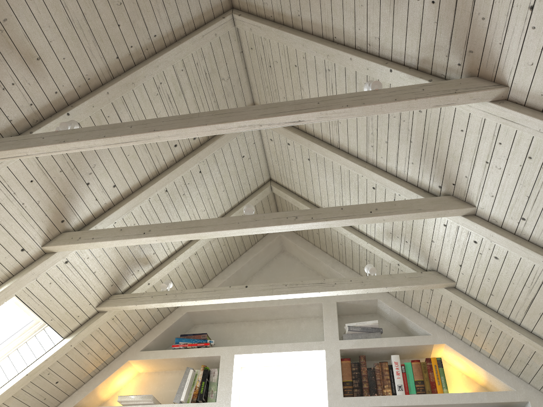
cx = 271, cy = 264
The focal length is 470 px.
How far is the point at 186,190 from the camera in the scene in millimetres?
2849

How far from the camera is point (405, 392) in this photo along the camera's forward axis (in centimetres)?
281

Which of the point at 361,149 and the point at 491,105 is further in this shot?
the point at 361,149

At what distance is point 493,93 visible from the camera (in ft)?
5.30

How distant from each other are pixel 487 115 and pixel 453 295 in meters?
1.16

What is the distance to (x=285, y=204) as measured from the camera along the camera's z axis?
3.45m

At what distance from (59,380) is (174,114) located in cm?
181

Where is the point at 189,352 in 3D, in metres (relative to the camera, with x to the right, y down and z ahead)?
(-0.56, 0.60, 3.17)

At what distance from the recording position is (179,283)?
327 cm

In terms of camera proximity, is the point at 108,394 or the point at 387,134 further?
the point at 108,394

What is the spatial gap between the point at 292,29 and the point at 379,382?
204cm

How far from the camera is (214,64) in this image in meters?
2.50

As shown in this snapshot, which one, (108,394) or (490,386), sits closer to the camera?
(490,386)

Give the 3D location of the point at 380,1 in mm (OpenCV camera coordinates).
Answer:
(408, -984, 1748)

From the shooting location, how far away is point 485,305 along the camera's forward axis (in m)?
2.50

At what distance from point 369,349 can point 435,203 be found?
47.6 inches

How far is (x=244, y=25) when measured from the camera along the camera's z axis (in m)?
2.35

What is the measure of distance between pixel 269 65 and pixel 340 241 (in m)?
1.25

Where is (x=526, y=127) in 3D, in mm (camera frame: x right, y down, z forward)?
(879, -469, 1606)

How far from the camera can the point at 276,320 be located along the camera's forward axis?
3441mm

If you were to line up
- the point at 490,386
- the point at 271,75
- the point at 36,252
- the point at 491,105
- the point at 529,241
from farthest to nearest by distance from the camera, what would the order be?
the point at 490,386, the point at 271,75, the point at 36,252, the point at 529,241, the point at 491,105

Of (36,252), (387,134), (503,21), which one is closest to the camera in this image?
(503,21)

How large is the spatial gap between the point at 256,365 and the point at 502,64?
2331 mm
